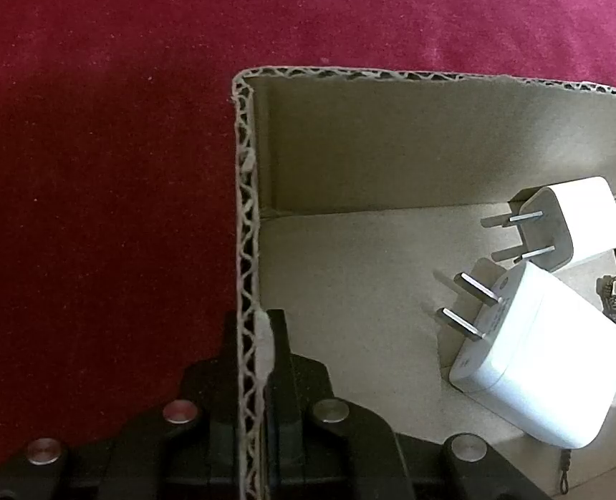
Which sits further from the lens, the spot at column 601, row 261 or the spot at column 411, row 108?

the spot at column 601, row 261

Camera distance of the white charger at column 537, row 360?

11.3 centimeters

At what distance from the camera does the spot at column 302, row 431 appear?

7.9 centimeters

Which one is farther, camera-wise: the spot at column 395, row 350 or the cardboard box at column 473, row 138?

the spot at column 395, row 350

How much distance separates the camera from the spot at column 462, row 333?

13.6 centimeters

Compared with the spot at column 317, row 383, is the spot at column 321, row 6 closer to the camera? Yes or no?

no

Let me check the distance from the cardboard box at column 473, row 138 to the spot at column 462, row 333.

6.2 centimeters

